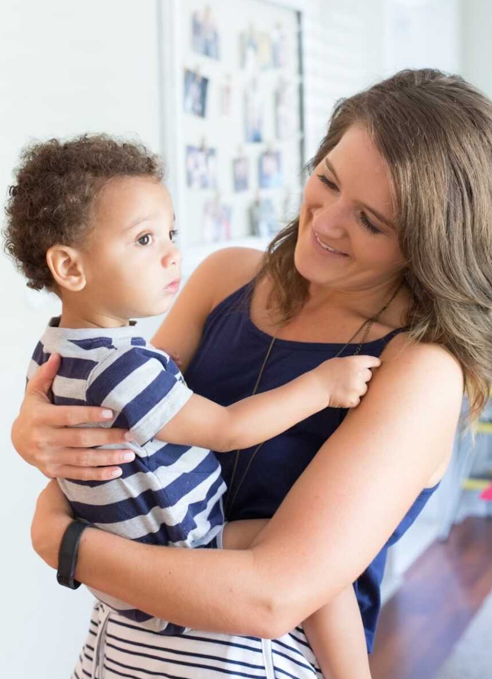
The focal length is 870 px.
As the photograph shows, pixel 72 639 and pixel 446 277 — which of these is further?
pixel 72 639

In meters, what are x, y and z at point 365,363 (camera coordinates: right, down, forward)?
(0.17, 0.03, 1.21)

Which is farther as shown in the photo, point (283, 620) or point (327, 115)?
point (327, 115)

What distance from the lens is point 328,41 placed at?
3.34 metres

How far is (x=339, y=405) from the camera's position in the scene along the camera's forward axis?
1.19 metres

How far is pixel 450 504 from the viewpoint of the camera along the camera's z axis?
14.2ft

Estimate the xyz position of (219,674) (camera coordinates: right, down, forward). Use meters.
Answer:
(-0.04, 0.45, 1.17)

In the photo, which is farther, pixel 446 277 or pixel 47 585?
pixel 47 585

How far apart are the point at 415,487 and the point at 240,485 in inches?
11.0

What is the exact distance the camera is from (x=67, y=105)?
211cm

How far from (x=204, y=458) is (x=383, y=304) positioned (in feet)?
1.33

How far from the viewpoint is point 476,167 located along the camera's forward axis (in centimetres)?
122

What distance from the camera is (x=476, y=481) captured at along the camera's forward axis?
4.52 metres

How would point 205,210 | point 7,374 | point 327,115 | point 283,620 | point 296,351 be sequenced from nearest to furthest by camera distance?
1. point 283,620
2. point 296,351
3. point 7,374
4. point 205,210
5. point 327,115

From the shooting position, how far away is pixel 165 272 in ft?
3.91

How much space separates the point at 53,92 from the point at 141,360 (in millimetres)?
1188

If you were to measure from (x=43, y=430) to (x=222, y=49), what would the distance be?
1.88 meters

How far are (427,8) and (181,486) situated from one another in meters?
3.69

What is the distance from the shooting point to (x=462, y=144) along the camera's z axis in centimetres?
121

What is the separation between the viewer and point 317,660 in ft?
4.18

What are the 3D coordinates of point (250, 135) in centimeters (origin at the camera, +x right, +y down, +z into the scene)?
(1, -69, 292)

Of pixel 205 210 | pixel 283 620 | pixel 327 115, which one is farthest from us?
pixel 327 115

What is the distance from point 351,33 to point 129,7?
1.45 metres
